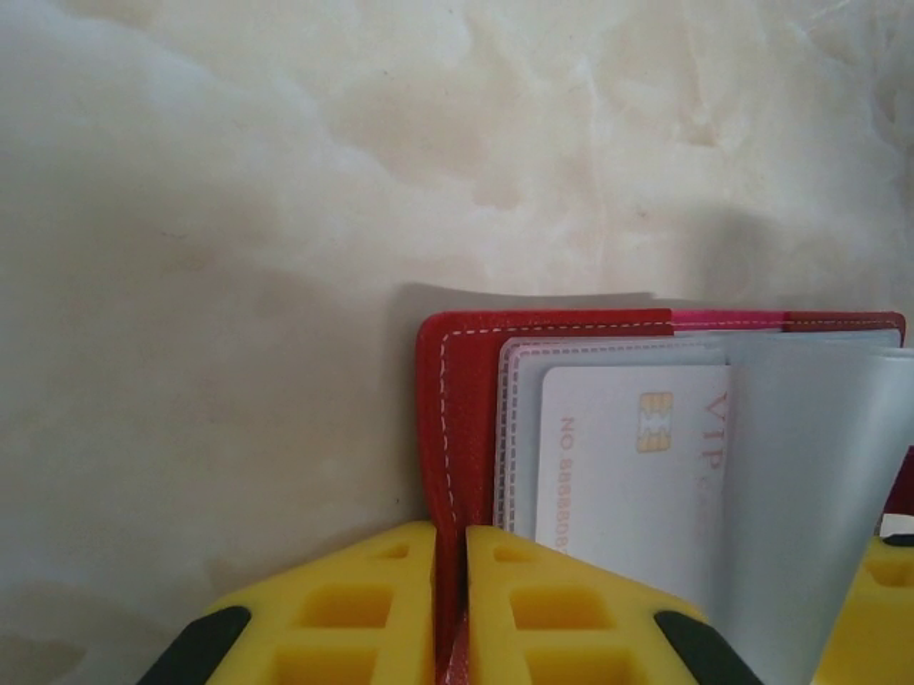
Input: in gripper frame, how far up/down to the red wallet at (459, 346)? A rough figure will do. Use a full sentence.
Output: In the gripper's own frame, the vertical correction needed to align with the red wallet at (459, 346) is 3 cm up.
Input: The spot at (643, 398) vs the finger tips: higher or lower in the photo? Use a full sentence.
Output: The spot at (643, 398) is higher in the photo.
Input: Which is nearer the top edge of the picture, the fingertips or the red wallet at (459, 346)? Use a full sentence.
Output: The red wallet at (459, 346) is closer to the top edge than the fingertips.
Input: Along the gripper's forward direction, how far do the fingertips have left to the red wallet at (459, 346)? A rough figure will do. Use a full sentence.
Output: The approach depth from the fingertips to the red wallet at (459, 346) is about 1 cm.
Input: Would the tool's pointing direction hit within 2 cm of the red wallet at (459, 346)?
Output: Nope
